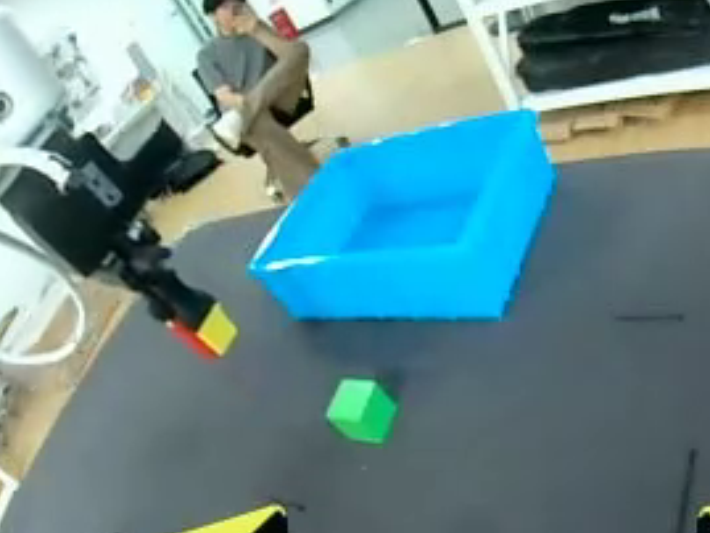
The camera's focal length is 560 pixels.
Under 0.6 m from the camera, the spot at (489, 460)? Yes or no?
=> yes
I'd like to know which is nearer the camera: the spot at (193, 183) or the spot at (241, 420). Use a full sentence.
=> Between the spot at (193, 183) and the spot at (241, 420), the one that comes first in depth is the spot at (241, 420).
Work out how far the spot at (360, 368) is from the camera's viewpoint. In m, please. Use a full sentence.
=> Along the camera's viewing axis, the spot at (360, 368) is 0.43 m out.
